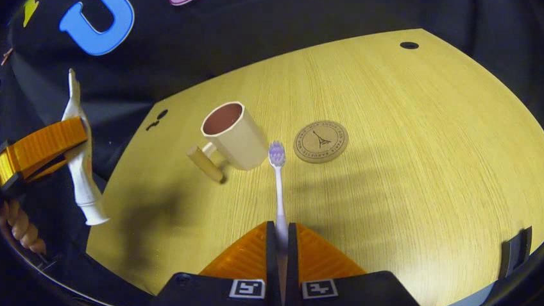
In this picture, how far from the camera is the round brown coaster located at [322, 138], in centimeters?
Estimated at 34.0 cm.
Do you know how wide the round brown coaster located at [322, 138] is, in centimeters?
9.5 cm
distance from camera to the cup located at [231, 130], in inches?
Its depth is about 11.5 in.
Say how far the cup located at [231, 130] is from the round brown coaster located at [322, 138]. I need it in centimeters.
roughly 15.1 cm
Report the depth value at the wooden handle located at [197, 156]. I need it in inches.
Close to 11.9 in.
